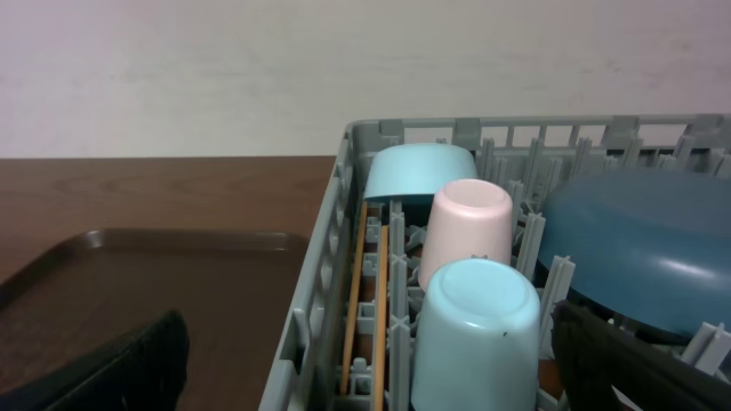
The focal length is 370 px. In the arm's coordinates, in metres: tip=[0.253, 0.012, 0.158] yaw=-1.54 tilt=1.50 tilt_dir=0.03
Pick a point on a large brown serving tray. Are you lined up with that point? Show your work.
Large brown serving tray: pixel (138, 274)
Where the gripper would land if lowered straight down: below the image
Offset right in the image ~ -0.243 m
Offset up in the image ~ 0.231 m
Image right, in the arm's axes = (cos(yaw), sin(yaw)) = (cos(-1.54), sin(-1.54)) = (0.031, -1.000)
Image up, in the arm's axes = (-sin(yaw), cos(yaw)) = (1.000, 0.031)
Move = offset right * image right + offset up * image up = -0.243 * (0.031, -1.000) + 0.231 * (1.000, 0.031) = (0.223, 0.250) m
Target = tip + move = (0.253, 0.012) + (0.223, 0.250) = (0.476, 0.262) m
Distance to move = sqrt(0.223**2 + 0.250**2) = 0.335 m
Lined up (within 0.02 m)? 0.335 >= 0.02, so no
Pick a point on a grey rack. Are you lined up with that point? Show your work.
Grey rack: pixel (314, 287)
Where the gripper would land if lowered straight down: below the image
Offset right in the image ~ -0.034 m
Offset up in the image ~ 0.104 m
Image right, in the arm's axes = (cos(yaw), sin(yaw)) = (cos(-1.54), sin(-1.54)) = (0.031, -1.000)
Image up, in the arm's axes = (-sin(yaw), cos(yaw)) = (1.000, 0.031)
Move = offset right * image right + offset up * image up = -0.034 * (0.031, -1.000) + 0.104 * (1.000, 0.031) = (0.103, 0.037) m
Target = tip + move = (0.253, 0.012) + (0.103, 0.037) = (0.356, 0.049) m
Distance to move = sqrt(0.103**2 + 0.037**2) = 0.109 m
Lined up (within 0.02 m)? 0.109 >= 0.02, so no
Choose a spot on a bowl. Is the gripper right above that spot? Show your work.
Bowl: pixel (417, 171)
Where the gripper would land if lowered straight down: below the image
Offset right in the image ~ 0.043 m
Offset up in the image ~ 0.233 m
Image right, in the arm's axes = (cos(yaw), sin(yaw)) = (cos(-1.54), sin(-1.54)) = (0.031, -1.000)
Image up, in the arm's axes = (-sin(yaw), cos(yaw)) = (1.000, 0.031)
Move = offset right * image right + offset up * image up = 0.043 * (0.031, -1.000) + 0.233 * (1.000, 0.031) = (0.234, -0.036) m
Target = tip + move = (0.253, 0.012) + (0.234, -0.036) = (0.487, -0.024) m
Distance to move = sqrt(0.234**2 + (-0.036)**2) = 0.237 m
Lined up (within 0.02 m)? 0.237 >= 0.02, so no
